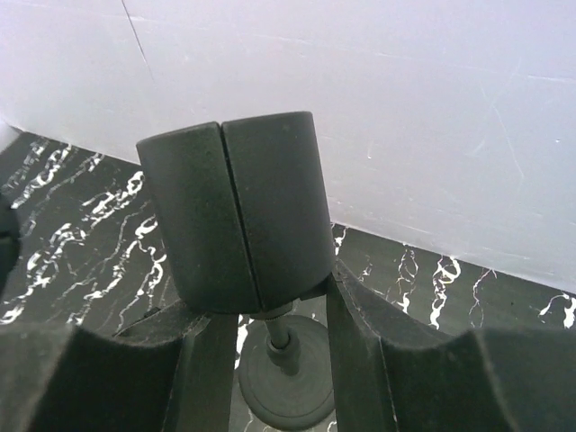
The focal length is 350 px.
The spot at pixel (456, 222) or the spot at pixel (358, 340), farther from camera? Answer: The spot at pixel (456, 222) sits farther back.
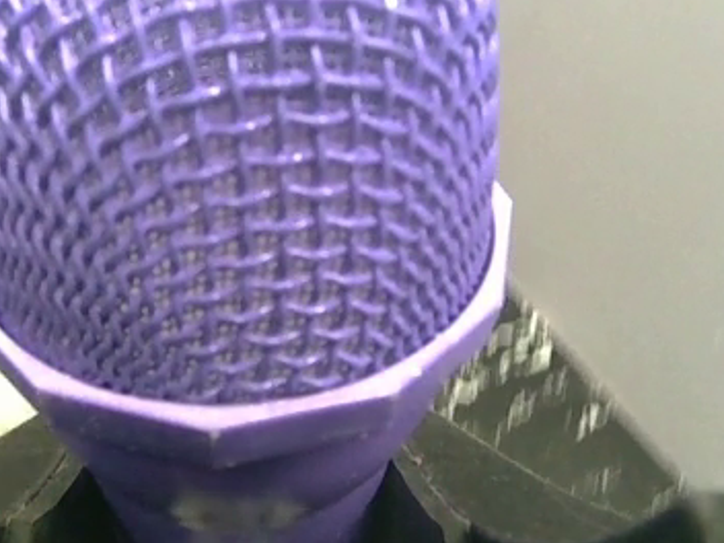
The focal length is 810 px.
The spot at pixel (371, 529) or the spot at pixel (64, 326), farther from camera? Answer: The spot at pixel (371, 529) sits farther back.
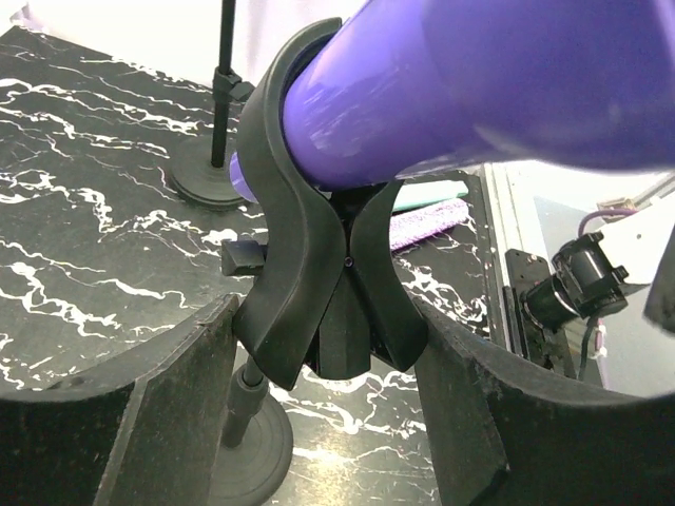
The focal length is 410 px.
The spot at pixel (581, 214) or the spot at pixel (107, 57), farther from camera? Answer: The spot at pixel (581, 214) sits farther back.
